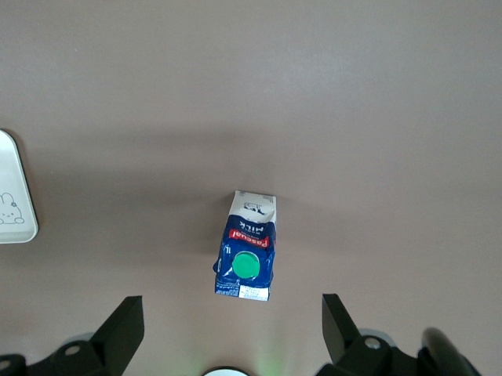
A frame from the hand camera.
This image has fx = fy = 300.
Measured from the camera, the green cap at [246, 262] is 37.5 centimeters away.
The real width of the green cap at [246, 262] is roughly 3.3 centimeters.
